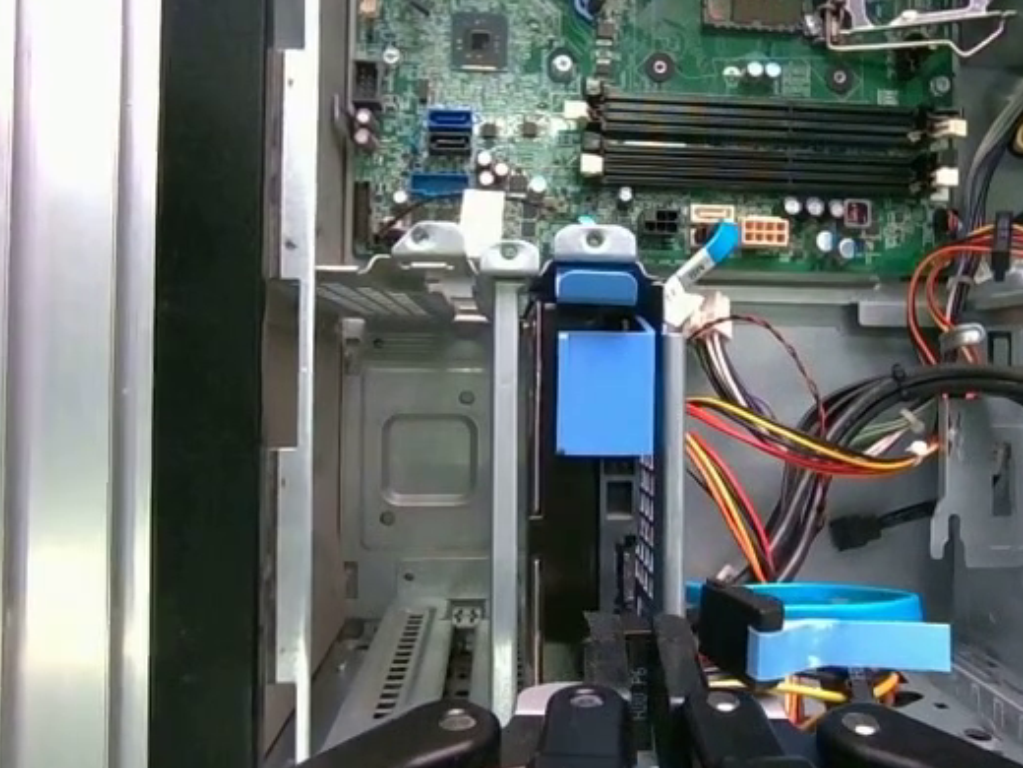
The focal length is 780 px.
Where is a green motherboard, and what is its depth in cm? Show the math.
Location: (601, 16)
Opposite edges: (357, 59), (953, 73)
Apparent size = √((953 − 357)² + (73 − 59)²) = 596 px
Real size ≈ 23.8 cm
Distance from the camera = focal length × real size / apparent size = 780 × 23.8 / 596 = 31.1 cm
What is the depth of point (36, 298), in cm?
30.0
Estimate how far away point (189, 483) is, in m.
0.138
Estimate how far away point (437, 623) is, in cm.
27.8
